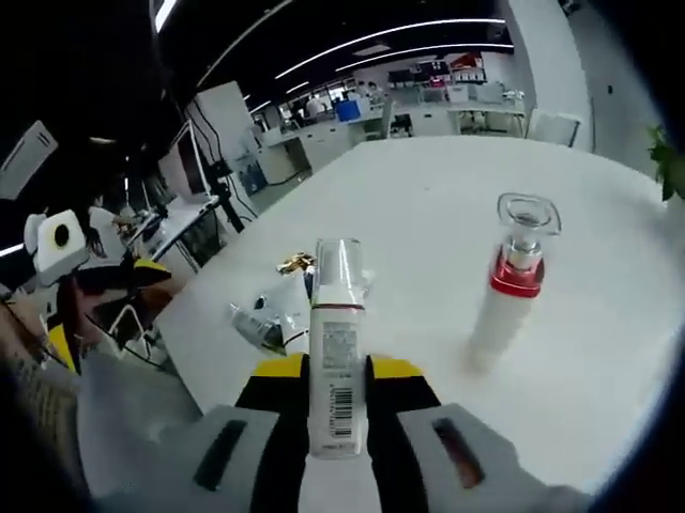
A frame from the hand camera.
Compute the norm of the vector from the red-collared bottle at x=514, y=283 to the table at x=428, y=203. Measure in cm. 37.2
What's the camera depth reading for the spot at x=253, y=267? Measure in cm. 46.6
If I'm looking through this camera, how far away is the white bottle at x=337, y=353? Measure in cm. 10.1
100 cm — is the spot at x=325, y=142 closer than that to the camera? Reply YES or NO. NO
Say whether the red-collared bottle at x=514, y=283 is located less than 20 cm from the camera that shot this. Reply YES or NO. YES
